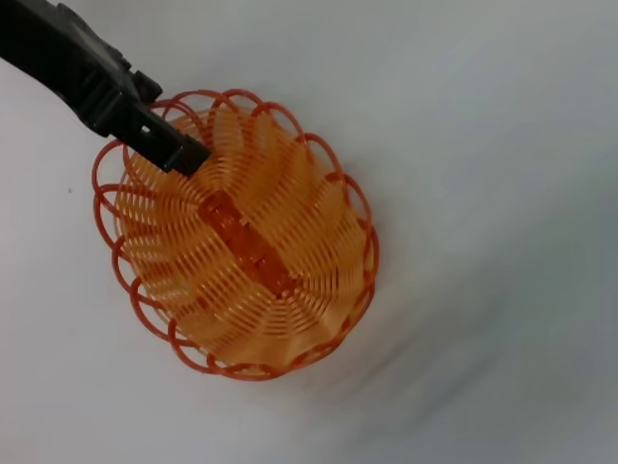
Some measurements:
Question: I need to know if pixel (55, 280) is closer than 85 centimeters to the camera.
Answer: yep

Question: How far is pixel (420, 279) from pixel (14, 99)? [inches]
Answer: Looks like 9.2 inches.

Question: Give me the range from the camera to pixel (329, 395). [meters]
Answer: I'd say 0.355 meters.

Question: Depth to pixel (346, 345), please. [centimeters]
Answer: I'd estimate 35.7 centimeters.

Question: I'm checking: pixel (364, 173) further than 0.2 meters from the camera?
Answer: yep

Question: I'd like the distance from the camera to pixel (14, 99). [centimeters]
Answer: 40.9 centimeters or so.

